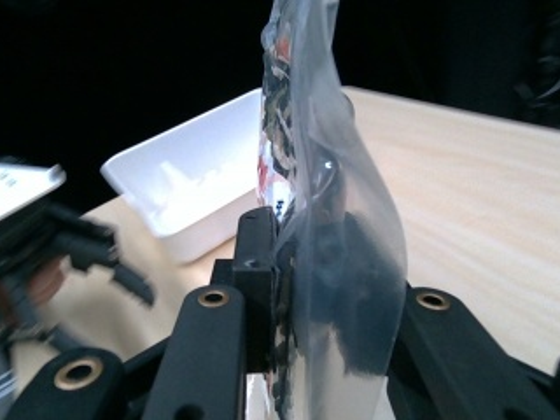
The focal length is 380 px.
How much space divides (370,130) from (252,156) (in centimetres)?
16.7

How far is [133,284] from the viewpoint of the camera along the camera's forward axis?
11.06 inches

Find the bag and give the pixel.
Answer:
[321, 191]

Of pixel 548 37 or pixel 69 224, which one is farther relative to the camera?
pixel 548 37

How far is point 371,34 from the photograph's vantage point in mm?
1443

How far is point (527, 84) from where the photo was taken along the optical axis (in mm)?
1374

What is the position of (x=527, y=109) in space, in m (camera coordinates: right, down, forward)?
(0.889, -0.362, 1.403)

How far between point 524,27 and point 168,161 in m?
1.18

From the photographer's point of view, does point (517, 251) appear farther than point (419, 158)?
No

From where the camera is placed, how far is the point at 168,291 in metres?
0.37

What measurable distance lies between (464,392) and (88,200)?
3.943 ft

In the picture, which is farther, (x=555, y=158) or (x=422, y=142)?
(x=422, y=142)

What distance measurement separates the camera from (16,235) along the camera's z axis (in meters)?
0.27

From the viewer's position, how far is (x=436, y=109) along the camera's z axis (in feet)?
1.77

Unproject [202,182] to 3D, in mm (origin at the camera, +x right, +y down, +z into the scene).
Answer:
(-104, -36, 500)

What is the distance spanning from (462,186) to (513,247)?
94 mm

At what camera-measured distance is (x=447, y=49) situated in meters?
1.31

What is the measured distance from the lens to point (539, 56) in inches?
55.23
